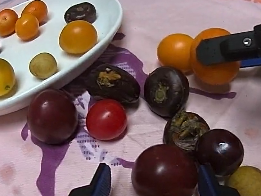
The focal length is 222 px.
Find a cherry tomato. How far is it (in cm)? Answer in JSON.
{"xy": [106, 119], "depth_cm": 15.2}
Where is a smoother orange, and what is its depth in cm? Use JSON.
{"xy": [175, 52], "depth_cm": 18.7}
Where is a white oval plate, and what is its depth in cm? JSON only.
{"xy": [106, 5], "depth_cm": 26.8}
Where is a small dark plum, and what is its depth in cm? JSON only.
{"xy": [219, 151], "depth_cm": 11.9}
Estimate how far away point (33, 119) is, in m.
0.144
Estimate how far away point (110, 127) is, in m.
0.152
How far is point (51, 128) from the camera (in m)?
0.146
